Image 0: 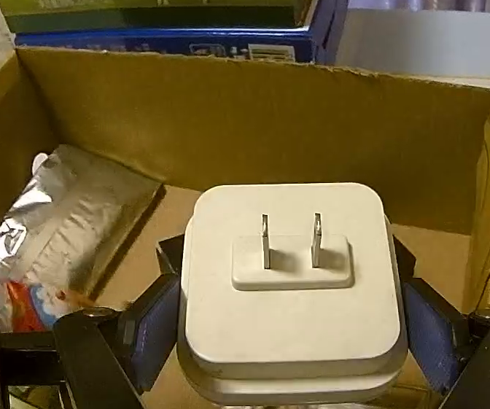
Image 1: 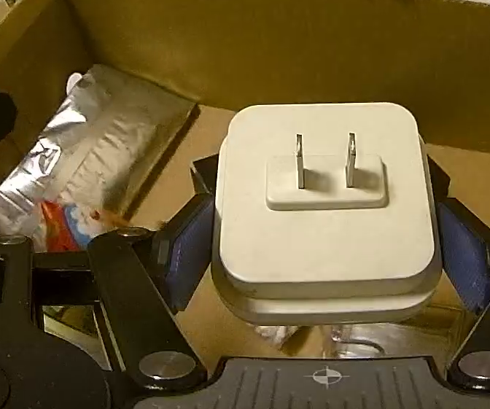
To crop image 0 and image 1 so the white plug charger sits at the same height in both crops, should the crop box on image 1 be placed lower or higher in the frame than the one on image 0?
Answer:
Higher.
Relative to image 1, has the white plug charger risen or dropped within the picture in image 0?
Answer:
Dropped.
